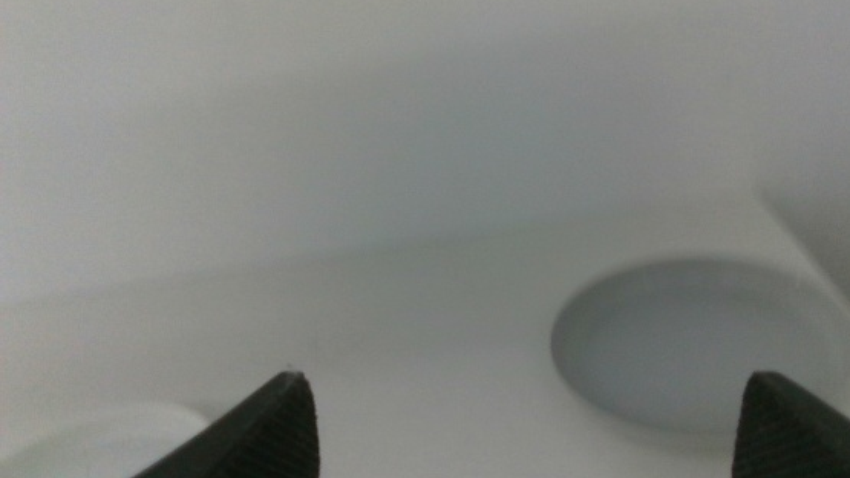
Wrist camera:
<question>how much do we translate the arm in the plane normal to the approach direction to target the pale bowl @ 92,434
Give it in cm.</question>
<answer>left by 27.0 centimeters, then down by 20.9 centimeters</answer>
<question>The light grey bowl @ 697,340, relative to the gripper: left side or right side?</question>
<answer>right</answer>
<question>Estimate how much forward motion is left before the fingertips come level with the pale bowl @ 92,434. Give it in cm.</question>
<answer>28.5 centimeters</answer>
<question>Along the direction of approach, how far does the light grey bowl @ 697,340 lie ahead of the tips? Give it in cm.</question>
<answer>29.1 centimeters</answer>
